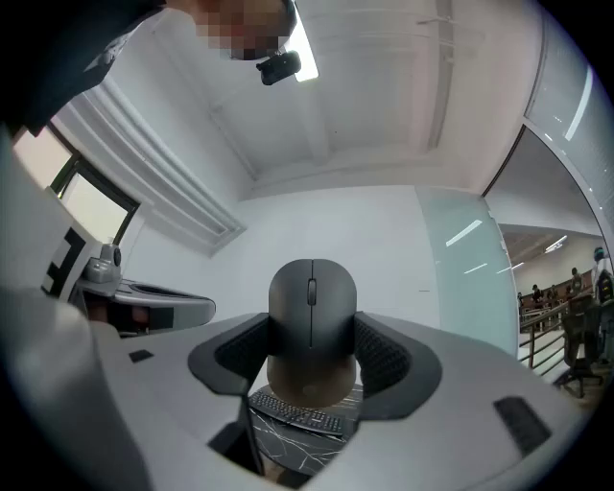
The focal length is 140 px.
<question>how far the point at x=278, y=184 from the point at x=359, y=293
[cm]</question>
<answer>178.2 cm</answer>
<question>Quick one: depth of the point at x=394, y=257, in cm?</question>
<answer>103.4 cm</answer>
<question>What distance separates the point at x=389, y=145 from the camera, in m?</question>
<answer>1.720 m</answer>
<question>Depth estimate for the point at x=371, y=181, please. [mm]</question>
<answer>1615 mm</answer>
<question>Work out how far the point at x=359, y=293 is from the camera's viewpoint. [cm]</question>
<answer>100.7 cm</answer>
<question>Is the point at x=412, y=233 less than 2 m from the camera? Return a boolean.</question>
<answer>true</answer>
